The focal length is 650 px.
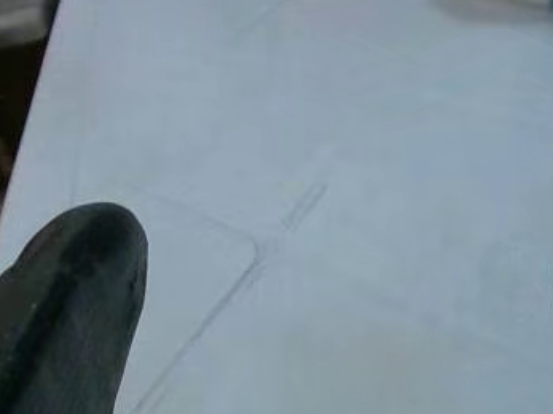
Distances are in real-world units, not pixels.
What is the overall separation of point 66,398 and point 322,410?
0.091m

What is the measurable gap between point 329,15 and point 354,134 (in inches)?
5.27

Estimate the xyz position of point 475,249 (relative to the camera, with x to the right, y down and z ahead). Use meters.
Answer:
(0.060, 0.013, 0.192)

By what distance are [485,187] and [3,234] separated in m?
0.165

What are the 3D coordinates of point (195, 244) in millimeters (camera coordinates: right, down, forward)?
(-26, 12, 210)

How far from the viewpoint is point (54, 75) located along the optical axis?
34.0 centimetres

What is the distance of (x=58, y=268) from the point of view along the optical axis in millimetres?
78

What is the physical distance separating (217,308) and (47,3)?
34.4cm

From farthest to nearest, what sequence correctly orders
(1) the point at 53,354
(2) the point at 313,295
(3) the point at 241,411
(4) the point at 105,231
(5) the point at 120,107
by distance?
(5) the point at 120,107, (2) the point at 313,295, (3) the point at 241,411, (4) the point at 105,231, (1) the point at 53,354

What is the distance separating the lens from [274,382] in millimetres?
161

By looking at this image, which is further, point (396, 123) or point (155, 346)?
point (396, 123)

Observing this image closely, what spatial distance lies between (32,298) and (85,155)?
204 mm

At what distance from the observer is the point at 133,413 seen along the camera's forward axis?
0.159m

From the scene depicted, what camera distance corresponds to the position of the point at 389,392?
0.154 m

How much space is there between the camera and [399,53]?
30.9cm

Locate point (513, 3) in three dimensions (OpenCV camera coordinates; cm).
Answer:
(12.7, -10.8, 34.0)

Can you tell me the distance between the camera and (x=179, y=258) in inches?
8.07

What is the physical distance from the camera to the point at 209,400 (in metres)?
0.159

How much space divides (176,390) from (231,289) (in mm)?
38

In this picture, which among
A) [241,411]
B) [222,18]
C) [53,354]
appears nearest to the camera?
[53,354]

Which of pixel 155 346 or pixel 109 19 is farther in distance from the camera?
pixel 109 19

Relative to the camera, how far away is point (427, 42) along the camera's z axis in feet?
1.033

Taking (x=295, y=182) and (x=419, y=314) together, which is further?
(x=295, y=182)
